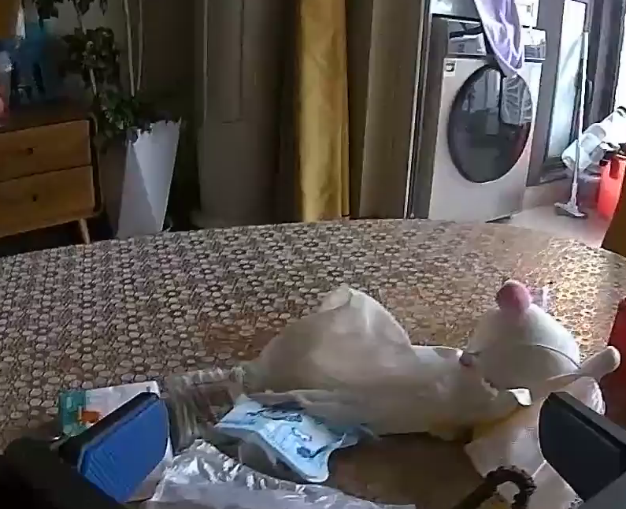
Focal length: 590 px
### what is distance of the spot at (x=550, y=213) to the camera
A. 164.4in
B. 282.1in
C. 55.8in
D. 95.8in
D. 95.8in

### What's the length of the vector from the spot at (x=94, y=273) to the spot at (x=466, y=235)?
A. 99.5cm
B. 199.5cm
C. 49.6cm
C. 49.6cm

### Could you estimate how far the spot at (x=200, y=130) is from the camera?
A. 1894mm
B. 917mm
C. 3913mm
A. 1894mm

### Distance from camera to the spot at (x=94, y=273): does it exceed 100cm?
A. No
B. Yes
A. No

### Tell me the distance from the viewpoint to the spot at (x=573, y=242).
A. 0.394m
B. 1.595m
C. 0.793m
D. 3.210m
C. 0.793m

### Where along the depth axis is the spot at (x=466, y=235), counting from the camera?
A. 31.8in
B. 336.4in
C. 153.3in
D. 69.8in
A. 31.8in

